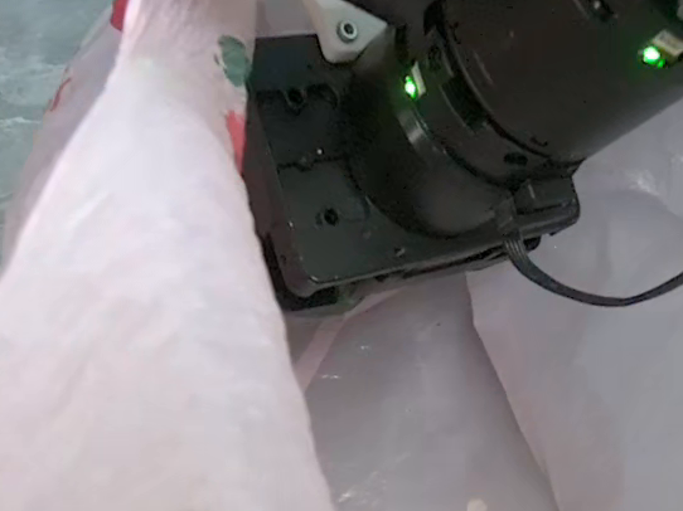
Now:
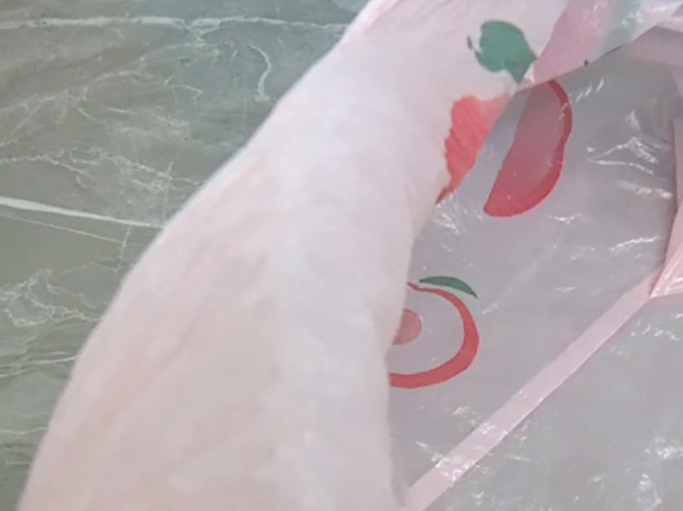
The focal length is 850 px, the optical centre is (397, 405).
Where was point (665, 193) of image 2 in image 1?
hidden
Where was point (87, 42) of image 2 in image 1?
out of view
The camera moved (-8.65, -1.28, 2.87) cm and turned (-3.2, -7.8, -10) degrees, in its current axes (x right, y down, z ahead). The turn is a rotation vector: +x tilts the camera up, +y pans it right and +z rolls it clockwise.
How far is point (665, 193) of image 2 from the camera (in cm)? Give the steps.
In image 1: hidden, so can't triangulate
Estimated depth ≈ 34.8 cm
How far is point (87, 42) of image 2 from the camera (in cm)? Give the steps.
In image 1: out of view, so can't triangulate
Estimated depth ≈ 46.2 cm
